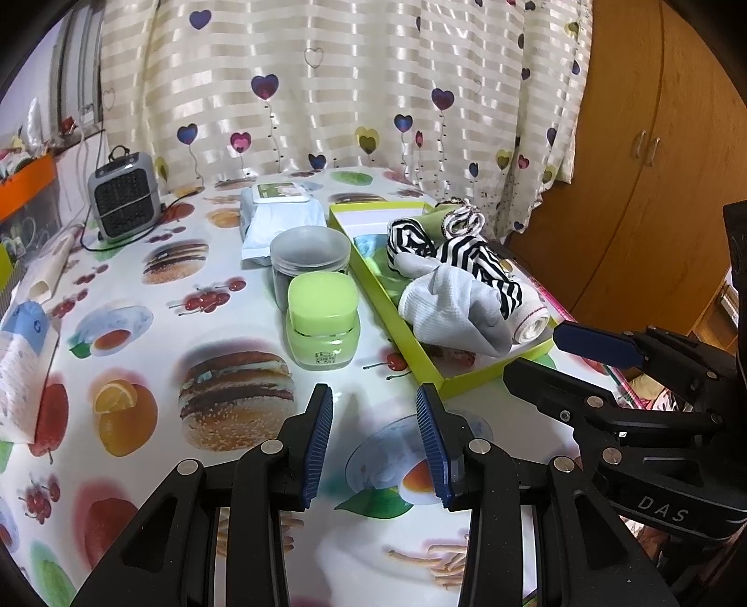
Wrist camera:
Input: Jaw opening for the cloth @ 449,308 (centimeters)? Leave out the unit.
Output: 7.4
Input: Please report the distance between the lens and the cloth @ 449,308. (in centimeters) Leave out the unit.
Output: 18.8
